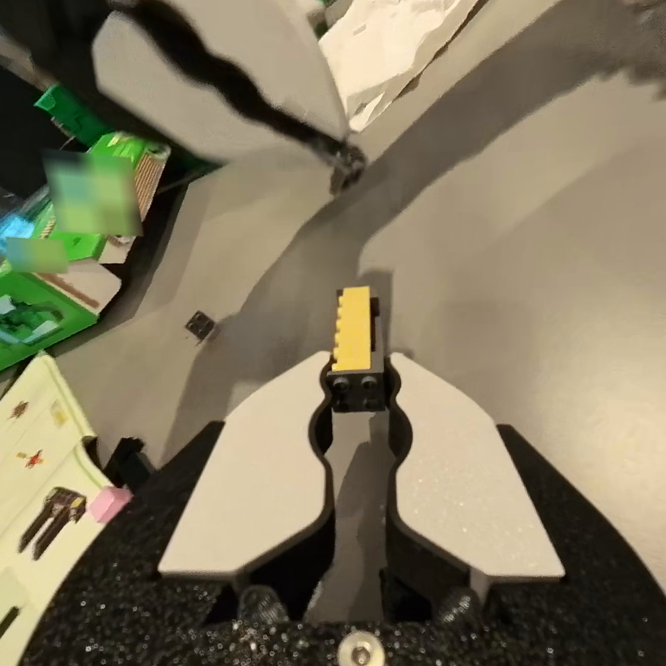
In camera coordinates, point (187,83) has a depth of 140 mm.
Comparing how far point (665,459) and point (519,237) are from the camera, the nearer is point (665,459).
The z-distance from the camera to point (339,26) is 420 mm.
